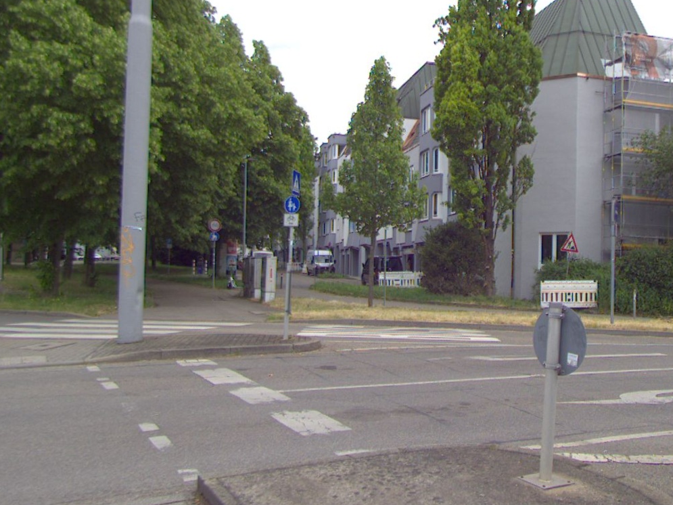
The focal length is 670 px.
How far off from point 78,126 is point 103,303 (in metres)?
3.92

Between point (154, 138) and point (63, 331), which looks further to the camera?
point (154, 138)

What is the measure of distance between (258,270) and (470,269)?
9479 millimetres

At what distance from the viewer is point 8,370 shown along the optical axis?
781cm

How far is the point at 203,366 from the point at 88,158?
10.3 m

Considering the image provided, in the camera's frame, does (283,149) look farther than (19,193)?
Yes

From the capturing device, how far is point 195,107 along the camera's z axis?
19.5 metres

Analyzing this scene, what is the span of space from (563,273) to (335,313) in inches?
488

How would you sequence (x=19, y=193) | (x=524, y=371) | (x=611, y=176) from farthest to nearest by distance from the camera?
(x=611, y=176) > (x=19, y=193) > (x=524, y=371)

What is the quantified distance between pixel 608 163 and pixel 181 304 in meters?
20.8

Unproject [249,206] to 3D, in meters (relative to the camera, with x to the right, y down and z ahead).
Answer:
(-4.48, -2.37, 36.25)

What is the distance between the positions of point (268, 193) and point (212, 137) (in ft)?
54.4

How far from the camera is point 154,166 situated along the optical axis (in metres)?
19.1

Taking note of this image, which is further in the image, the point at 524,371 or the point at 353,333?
the point at 353,333

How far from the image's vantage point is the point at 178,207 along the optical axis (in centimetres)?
2065

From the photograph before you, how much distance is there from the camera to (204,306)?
16106 mm

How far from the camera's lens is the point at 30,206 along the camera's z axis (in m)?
18.6

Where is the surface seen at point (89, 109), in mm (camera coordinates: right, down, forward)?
(-5464, -3075, 15717)

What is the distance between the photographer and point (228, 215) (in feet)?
118

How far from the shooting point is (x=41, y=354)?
29.5 feet

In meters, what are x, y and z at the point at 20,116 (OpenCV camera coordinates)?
(-7.14, -2.98, 16.23)

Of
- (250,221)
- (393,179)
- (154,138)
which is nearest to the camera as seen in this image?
(154,138)

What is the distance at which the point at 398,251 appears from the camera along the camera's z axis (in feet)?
162
